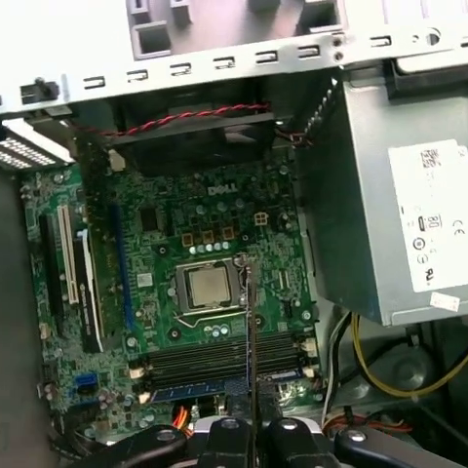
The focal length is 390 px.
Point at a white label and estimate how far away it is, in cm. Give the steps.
Position in the image: (433, 175)
Edge pixels: (426, 144), (452, 286)
Apparent span = √((452 - 426)² + (286 - 144)²) = 144 px
Physical span ≈ 7.7 cm
Distance = focal length · physical span / apparent span = 390 · 7.7 / 144 = 20.9 cm
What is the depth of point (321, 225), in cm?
30.7
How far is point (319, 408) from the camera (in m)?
0.348
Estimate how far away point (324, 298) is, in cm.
35.5
